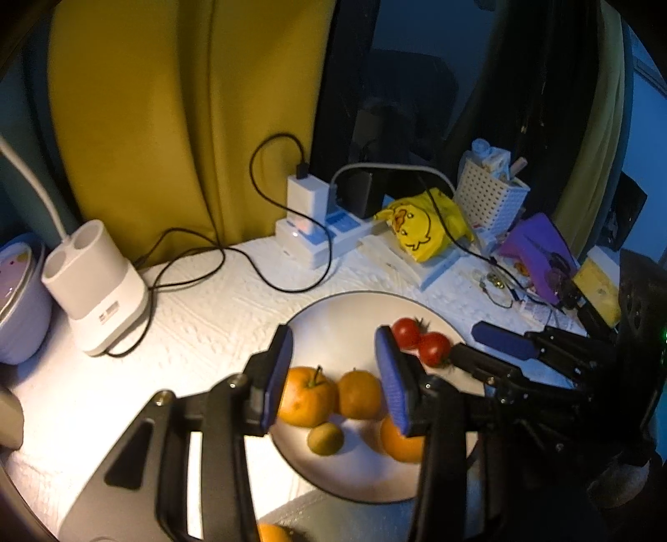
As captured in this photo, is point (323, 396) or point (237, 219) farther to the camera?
point (237, 219)

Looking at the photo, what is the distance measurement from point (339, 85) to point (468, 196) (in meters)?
0.266

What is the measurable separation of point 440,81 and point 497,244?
341 mm

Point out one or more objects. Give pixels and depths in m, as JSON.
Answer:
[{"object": "power strip", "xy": [308, 242], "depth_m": 0.279}, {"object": "white basket", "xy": [492, 196], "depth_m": 0.325}, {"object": "yellow duck bag", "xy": [421, 229], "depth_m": 0.277}, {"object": "white plate", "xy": [342, 302], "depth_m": 0.223}, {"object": "small greenish fruit", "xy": [325, 438], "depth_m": 0.138}]

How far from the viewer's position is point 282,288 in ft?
0.853

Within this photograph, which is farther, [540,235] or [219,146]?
[540,235]

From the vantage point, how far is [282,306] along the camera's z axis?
0.800 ft

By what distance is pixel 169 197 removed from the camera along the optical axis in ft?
0.695

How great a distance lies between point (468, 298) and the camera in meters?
0.283

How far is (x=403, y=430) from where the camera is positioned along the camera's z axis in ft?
0.215

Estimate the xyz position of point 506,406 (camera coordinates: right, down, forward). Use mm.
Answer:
(56, 44, 59)

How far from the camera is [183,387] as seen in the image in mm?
165

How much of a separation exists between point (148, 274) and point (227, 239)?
0.351 ft

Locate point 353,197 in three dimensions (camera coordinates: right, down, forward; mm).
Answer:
(27, -91, 313)

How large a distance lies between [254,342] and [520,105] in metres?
1.035

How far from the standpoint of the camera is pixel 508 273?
0.833ft

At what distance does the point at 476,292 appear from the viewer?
29.2cm

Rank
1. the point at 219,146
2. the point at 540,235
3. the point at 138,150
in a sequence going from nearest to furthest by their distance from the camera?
the point at 138,150 → the point at 219,146 → the point at 540,235
